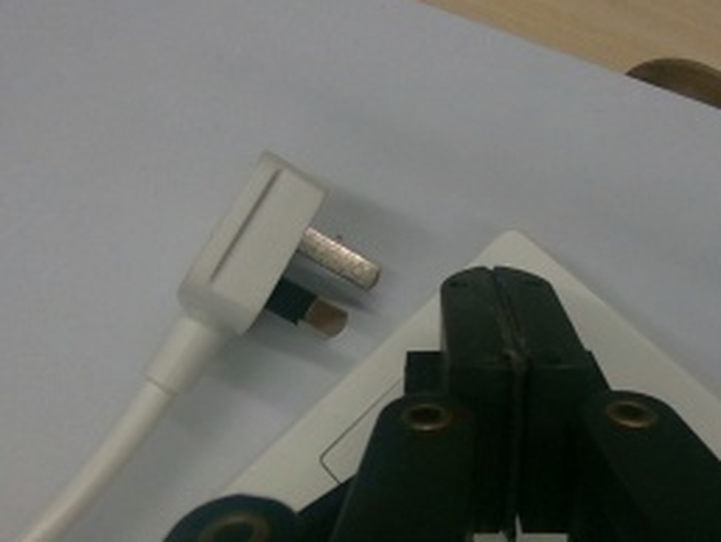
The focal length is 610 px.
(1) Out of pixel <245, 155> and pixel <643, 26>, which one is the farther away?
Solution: pixel <643, 26>
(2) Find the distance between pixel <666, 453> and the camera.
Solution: 5.9 centimeters
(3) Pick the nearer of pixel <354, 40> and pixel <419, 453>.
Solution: pixel <419, 453>
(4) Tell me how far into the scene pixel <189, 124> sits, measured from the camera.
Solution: 18.3 centimeters
